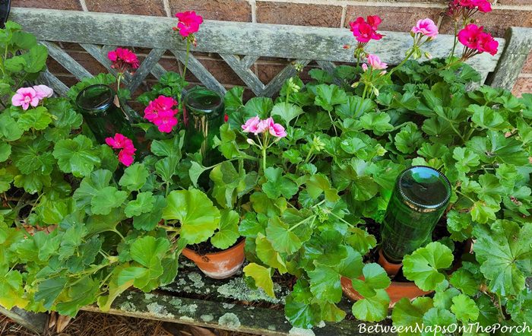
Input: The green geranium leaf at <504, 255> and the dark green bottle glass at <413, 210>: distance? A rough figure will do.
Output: Approx. 17 centimetres
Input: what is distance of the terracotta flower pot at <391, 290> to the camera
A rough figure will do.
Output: Approx. 96 centimetres
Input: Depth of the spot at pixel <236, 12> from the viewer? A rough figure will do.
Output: Approx. 116 centimetres
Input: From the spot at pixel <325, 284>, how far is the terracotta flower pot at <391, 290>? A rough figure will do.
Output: Approx. 16 centimetres
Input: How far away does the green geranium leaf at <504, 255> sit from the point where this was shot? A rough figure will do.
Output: Approx. 87 centimetres
